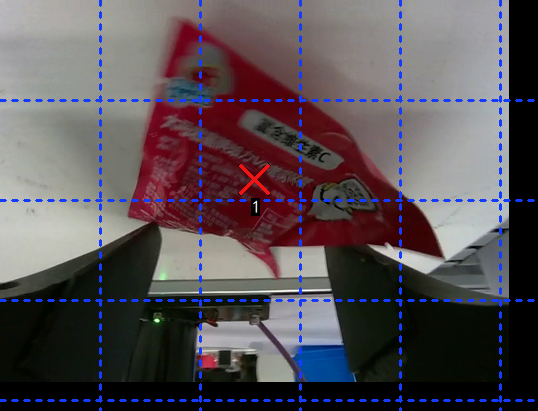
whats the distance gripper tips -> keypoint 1 5.9 cm
